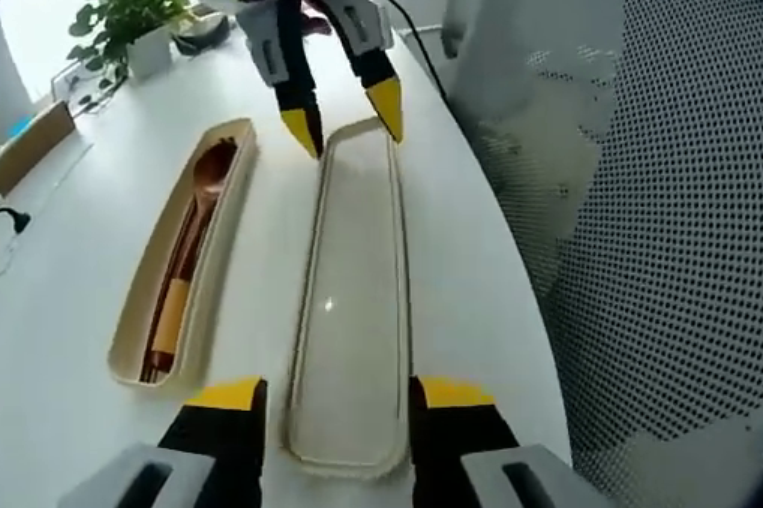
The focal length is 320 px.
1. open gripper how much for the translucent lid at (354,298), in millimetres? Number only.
55
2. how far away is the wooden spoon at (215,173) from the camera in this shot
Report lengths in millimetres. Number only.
230
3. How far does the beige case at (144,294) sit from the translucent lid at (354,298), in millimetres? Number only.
126
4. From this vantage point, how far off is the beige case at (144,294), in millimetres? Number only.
160
